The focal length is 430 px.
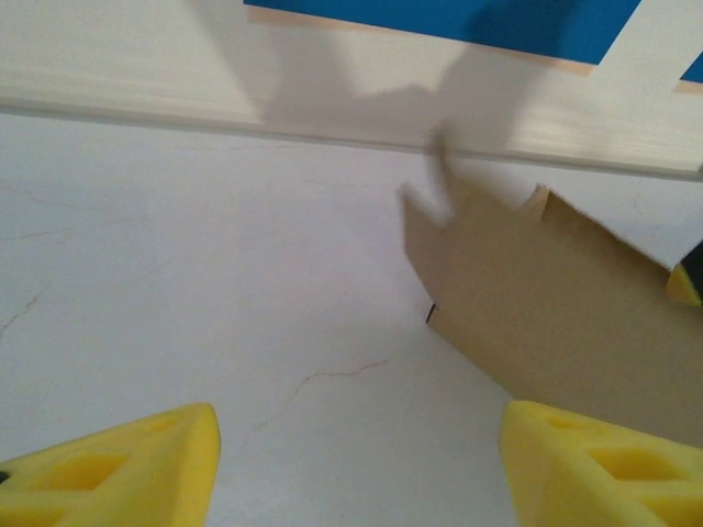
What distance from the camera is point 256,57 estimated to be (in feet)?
1.501

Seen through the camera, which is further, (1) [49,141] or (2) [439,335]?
(1) [49,141]

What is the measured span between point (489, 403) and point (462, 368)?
0.110 ft

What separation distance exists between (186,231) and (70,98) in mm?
227

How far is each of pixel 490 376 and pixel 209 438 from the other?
12.06 inches

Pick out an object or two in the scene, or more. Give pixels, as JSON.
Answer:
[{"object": "box", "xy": [549, 318]}]

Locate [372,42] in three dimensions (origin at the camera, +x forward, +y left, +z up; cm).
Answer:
(46.2, -2.2, 23.7)

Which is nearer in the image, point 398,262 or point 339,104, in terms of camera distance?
point 398,262

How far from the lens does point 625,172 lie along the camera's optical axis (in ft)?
2.089

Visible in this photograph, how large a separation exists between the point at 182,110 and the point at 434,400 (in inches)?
16.22

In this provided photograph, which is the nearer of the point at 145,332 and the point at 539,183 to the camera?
the point at 145,332

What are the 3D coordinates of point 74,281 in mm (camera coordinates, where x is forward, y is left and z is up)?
(335, 217, -15)

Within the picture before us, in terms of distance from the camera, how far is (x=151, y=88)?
0.467 meters

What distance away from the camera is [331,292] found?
0.379 m

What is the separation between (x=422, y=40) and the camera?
1.530 feet

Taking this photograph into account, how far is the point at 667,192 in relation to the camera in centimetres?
61.5

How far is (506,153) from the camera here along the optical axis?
0.602 m

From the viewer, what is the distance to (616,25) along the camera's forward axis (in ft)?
1.582
